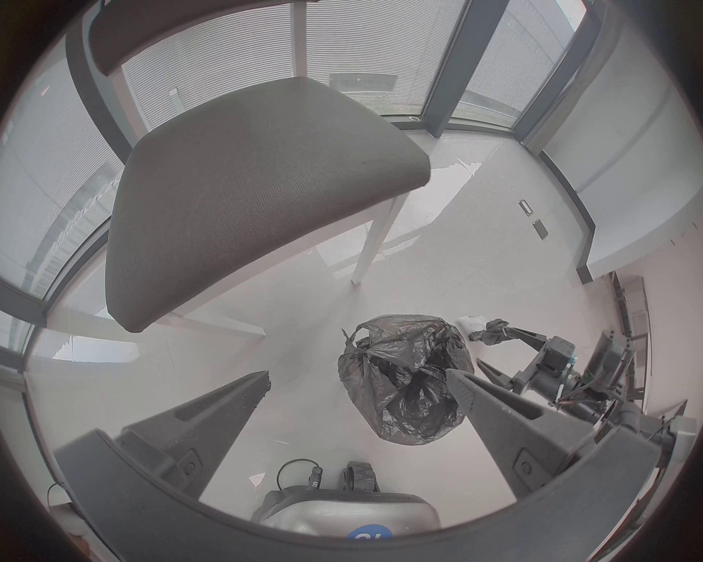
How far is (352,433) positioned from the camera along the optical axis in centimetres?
45.7

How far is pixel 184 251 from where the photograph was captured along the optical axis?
0.375ft

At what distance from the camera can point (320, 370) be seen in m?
0.505

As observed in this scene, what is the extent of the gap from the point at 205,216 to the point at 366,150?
15.9cm

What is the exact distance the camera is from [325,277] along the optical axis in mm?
591

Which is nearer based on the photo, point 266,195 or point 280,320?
point 266,195

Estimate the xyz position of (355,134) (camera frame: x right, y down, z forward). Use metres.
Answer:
(0.005, -0.163, 0.175)

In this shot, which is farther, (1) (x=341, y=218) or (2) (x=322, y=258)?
(2) (x=322, y=258)

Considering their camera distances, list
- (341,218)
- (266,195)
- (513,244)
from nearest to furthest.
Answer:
(266,195) < (341,218) < (513,244)

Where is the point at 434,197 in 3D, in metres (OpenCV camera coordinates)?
(0.379, -0.384, 0.770)

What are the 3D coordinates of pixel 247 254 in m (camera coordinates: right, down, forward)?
(-0.080, -0.021, 0.135)

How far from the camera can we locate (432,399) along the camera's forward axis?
1.178ft

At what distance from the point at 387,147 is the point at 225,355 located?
625mm

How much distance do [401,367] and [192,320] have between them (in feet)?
1.034

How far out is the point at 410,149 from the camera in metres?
0.181

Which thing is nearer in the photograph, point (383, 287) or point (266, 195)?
point (266, 195)

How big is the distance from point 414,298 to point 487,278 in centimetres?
36.1

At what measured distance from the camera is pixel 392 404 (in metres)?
0.328

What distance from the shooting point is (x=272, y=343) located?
0.511 meters

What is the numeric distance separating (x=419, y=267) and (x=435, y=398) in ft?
1.408

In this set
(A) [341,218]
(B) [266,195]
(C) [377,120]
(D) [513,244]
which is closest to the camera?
(B) [266,195]

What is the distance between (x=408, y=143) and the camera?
0.607 ft

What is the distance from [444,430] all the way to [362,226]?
63.2 cm
